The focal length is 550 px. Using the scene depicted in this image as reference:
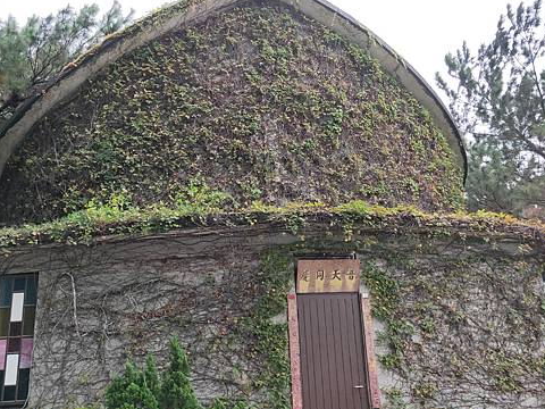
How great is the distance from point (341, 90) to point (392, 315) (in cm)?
440

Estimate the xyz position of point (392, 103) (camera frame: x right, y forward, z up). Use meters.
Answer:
(2.35, 10.81, 1.97)

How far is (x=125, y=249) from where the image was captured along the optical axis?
7494 millimetres

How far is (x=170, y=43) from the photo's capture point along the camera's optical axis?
9819 mm

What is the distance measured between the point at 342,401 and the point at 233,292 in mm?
2062

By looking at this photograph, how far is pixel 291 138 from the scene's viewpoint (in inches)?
366

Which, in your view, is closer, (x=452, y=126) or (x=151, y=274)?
(x=151, y=274)

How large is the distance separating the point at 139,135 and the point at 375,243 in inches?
167

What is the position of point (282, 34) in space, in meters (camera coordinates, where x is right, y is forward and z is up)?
(0.18, 10.19, 3.15)

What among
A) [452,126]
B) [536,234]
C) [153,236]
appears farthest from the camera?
[452,126]

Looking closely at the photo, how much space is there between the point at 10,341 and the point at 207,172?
150 inches

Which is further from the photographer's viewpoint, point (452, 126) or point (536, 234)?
point (452, 126)

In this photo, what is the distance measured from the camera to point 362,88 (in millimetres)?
10585

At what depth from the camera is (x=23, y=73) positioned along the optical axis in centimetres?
1567

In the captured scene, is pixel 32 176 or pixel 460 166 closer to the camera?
pixel 32 176

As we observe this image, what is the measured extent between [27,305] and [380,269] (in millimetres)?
5075

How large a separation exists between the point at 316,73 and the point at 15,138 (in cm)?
563

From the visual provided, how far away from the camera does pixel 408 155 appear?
34.3 ft

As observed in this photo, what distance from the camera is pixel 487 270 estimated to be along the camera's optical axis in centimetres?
855

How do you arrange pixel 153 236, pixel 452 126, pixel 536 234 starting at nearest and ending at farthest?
1. pixel 153 236
2. pixel 536 234
3. pixel 452 126

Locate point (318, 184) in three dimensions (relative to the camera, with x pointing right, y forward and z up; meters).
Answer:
(0.77, 9.14, 0.33)

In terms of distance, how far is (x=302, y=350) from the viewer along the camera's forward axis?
735 cm

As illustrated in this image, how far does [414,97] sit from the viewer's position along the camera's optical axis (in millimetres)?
11360
